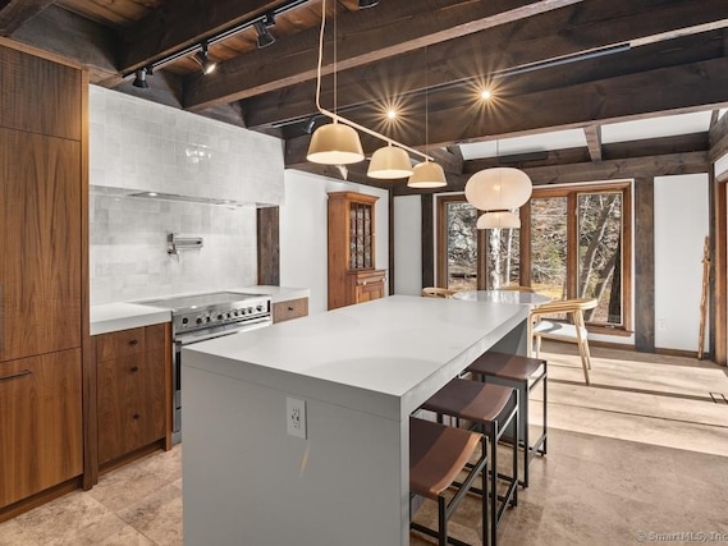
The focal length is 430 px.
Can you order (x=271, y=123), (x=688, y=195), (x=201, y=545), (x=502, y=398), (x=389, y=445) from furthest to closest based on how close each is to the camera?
(x=688, y=195)
(x=271, y=123)
(x=502, y=398)
(x=201, y=545)
(x=389, y=445)

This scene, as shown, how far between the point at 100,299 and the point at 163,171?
1.06 meters

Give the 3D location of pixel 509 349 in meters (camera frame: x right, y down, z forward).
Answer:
(1.00, 0.53, 2.98)

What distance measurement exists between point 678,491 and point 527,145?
447 centimetres

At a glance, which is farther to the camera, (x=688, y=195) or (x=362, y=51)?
(x=688, y=195)

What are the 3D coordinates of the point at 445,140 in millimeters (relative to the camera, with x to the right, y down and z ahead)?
(747, -1216, 3955)

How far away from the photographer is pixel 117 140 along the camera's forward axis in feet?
9.79

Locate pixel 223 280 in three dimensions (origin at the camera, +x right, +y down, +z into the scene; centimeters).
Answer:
(-137, 7, 420)

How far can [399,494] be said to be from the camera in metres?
1.18

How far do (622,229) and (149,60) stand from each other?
5.54 metres

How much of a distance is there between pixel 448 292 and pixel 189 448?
3.99 metres

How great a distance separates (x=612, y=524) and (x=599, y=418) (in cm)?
142

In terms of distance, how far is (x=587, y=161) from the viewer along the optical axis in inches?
220

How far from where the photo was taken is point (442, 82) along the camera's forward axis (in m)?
3.01

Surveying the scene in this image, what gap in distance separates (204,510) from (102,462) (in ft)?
4.52

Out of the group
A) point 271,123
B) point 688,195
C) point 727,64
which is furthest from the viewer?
point 688,195

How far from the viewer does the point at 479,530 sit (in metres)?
2.10

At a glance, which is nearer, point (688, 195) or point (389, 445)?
point (389, 445)

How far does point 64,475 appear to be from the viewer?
92.5 inches

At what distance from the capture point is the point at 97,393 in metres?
2.52

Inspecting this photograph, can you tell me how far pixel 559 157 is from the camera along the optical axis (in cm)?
575

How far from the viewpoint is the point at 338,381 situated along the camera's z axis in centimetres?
127

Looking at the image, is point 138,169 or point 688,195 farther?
point 688,195
